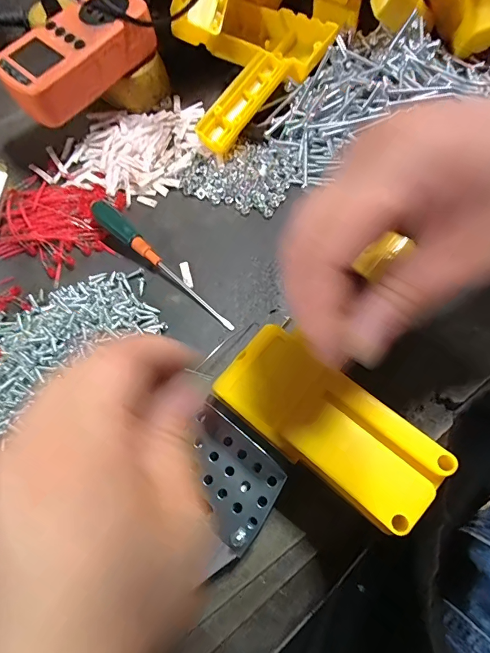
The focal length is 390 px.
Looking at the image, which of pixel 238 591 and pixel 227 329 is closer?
pixel 238 591

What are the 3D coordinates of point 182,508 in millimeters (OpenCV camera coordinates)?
(-20, 59, 121)

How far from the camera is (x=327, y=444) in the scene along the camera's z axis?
173mm

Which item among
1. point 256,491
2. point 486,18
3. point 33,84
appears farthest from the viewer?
point 486,18

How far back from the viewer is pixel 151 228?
0.318 m

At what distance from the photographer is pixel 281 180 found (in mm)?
328

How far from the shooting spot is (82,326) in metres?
0.260

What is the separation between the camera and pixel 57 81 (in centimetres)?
31.0

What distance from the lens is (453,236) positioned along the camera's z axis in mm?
131

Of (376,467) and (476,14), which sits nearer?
(376,467)

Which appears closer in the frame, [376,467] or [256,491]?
[376,467]

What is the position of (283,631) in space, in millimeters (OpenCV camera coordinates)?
(22, 169, 202)

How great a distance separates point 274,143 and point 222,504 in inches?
11.26

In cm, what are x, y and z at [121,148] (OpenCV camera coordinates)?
(-10.9, -15.5, 35.2)

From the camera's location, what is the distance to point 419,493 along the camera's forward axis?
0.521ft

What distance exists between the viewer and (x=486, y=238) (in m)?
0.129

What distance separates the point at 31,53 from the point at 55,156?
0.074m

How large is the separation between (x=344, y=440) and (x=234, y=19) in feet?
1.371

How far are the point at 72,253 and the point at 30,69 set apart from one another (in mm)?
148

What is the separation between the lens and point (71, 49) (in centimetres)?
31.9

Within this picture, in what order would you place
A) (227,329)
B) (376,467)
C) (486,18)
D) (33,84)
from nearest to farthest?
(376,467)
(227,329)
(33,84)
(486,18)

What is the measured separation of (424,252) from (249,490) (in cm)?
13.4

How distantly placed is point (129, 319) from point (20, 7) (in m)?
0.416
